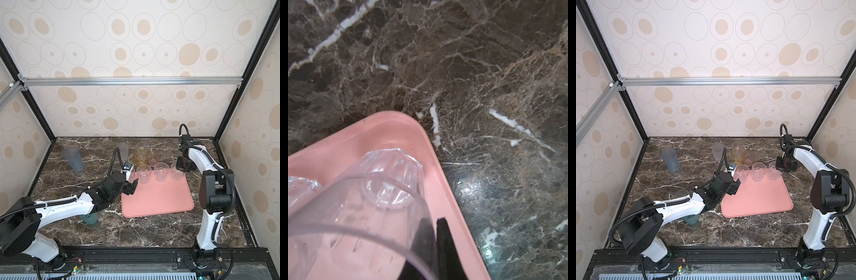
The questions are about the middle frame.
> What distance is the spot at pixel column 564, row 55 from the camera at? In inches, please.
approx. 5.4 inches
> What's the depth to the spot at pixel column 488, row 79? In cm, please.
approx. 14.1 centimetres
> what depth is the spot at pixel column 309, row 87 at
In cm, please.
approx. 13.8 centimetres
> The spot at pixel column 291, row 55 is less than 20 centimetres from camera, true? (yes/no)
yes
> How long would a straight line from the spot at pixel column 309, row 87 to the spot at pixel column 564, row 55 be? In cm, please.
approx. 22.8 centimetres
